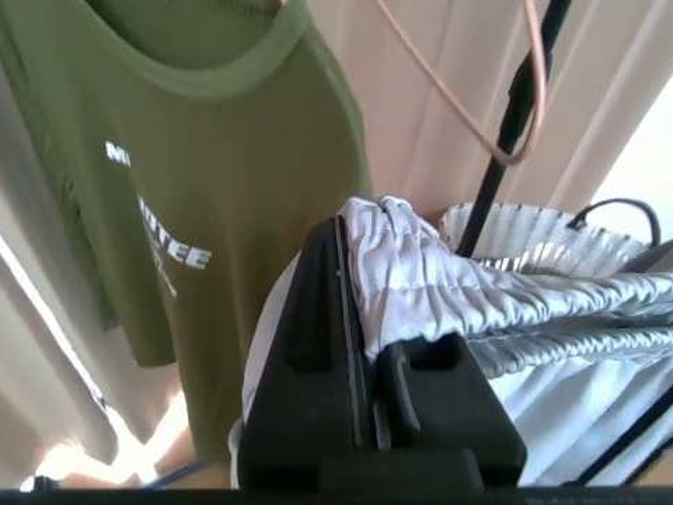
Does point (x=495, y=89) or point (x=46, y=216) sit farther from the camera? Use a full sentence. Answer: In this photo, of point (x=495, y=89) and point (x=46, y=216), the more distant one is point (x=495, y=89).
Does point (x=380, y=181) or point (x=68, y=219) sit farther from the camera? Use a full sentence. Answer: In this photo, of point (x=380, y=181) and point (x=68, y=219), the more distant one is point (x=380, y=181).
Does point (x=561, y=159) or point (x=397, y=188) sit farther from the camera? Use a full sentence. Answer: In this photo, of point (x=561, y=159) and point (x=397, y=188), the more distant one is point (x=561, y=159).
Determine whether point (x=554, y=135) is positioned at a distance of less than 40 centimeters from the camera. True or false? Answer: false
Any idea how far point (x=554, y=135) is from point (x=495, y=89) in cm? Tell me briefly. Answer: Straight-line distance, point (x=554, y=135) to point (x=495, y=89): 25.2 centimeters.
